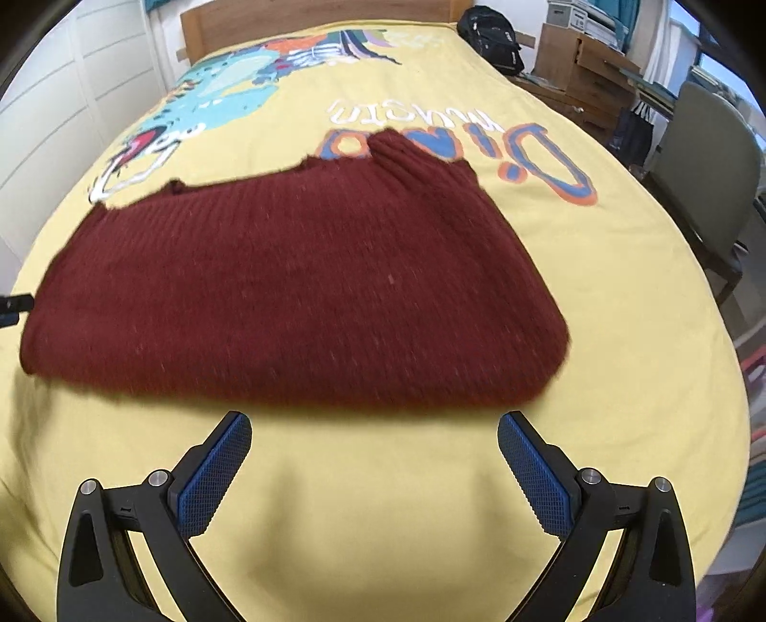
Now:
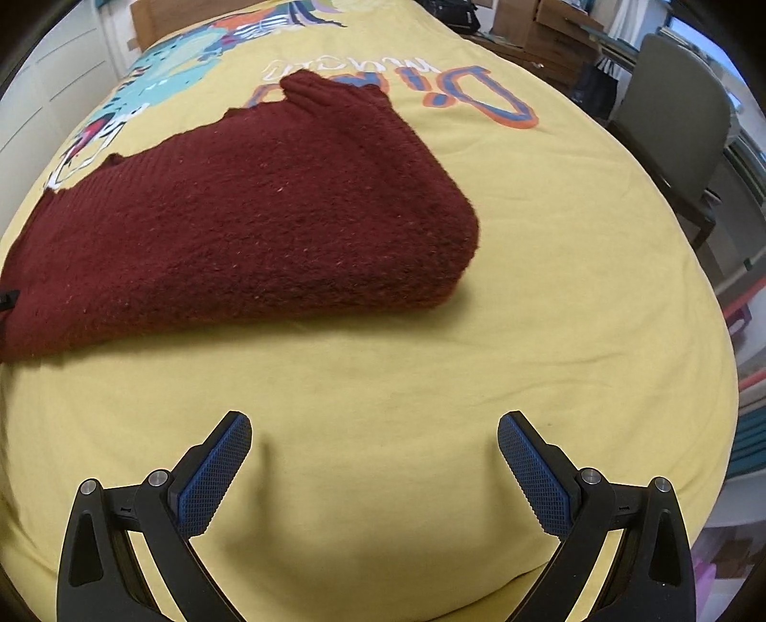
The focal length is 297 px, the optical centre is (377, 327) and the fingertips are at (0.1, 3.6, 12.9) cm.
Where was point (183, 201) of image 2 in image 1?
[281, 270]
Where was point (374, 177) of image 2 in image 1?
[482, 282]
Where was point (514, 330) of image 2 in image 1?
[576, 421]
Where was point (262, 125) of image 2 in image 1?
[355, 191]
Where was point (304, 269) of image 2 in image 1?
[425, 375]
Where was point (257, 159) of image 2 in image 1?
[360, 237]
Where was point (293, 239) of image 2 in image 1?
[412, 341]
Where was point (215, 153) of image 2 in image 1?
[309, 217]
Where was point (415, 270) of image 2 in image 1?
[519, 384]
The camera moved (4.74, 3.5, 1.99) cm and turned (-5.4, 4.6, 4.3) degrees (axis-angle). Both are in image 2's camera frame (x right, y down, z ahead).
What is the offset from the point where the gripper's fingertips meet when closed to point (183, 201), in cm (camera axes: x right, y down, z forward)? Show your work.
Same point in image 1: (281, 270)
Lens distortion: too large to triangulate
Estimated depth ≈ 14.8 cm
Right of the camera ≈ -12.5 cm
Down from the camera ≈ -8.2 cm
Offset = (right, down, depth) - fingertips = (-12.5, -8.2, 14.8) - (0.1, 3.6, 12.9) = (-12.6, -11.8, 1.9) cm
Between the fingers? no
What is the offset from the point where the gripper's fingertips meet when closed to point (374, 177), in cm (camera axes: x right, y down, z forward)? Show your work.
Same point in image 1: (482, 282)
Lens distortion: too large to triangulate
Estimated depth ≈ 14.7 cm
Right of the camera ≈ -0.1 cm
Down from the camera ≈ -8.2 cm
Offset = (right, down, depth) - fingertips = (-0.1, -8.2, 14.7) - (0.1, 3.6, 12.9) = (-0.2, -11.8, 1.8) cm
Between the fingers? no
